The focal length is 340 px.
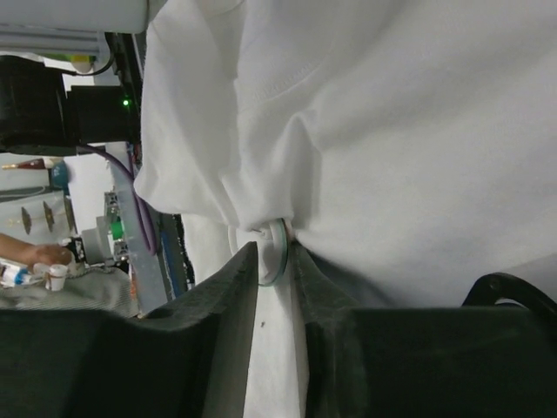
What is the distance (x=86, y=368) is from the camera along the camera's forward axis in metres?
0.031

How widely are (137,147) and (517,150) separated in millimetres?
405

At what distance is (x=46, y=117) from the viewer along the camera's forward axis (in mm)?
325

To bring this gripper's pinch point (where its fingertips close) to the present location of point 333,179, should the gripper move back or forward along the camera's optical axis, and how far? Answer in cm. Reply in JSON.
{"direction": "back", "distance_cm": 3.4}

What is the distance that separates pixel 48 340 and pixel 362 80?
0.092 meters

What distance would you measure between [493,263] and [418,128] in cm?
3.6

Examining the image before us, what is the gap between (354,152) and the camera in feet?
0.347

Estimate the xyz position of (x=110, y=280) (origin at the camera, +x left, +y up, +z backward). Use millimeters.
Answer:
(460, -194, -891)

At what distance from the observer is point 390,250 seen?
0.098 meters

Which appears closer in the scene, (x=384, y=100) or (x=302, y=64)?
(x=384, y=100)

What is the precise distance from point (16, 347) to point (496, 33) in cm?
8.9

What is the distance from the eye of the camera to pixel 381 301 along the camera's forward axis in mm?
106

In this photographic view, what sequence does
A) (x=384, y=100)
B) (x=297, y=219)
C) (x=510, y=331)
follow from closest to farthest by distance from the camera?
(x=510, y=331)
(x=384, y=100)
(x=297, y=219)

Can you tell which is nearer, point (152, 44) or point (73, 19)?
point (152, 44)

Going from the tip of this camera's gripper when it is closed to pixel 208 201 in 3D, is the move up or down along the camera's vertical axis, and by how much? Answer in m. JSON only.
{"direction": "up", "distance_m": 0.021}

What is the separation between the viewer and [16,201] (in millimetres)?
2025

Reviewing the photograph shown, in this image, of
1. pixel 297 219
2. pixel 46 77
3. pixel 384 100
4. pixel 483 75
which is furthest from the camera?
pixel 46 77

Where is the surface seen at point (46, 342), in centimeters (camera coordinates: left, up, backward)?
(2.3, -1.3, -3.2)

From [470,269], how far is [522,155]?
0.029 meters

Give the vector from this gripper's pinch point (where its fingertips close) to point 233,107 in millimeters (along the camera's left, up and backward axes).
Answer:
(18, 63, -4)

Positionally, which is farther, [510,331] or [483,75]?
[483,75]

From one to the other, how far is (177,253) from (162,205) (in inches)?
7.34

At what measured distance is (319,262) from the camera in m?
0.126

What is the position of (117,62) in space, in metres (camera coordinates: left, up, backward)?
(0.204, 0.175, -0.410)

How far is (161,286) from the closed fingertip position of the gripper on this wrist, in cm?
36.0

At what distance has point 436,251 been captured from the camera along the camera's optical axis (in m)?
0.087

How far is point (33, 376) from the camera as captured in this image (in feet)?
0.099
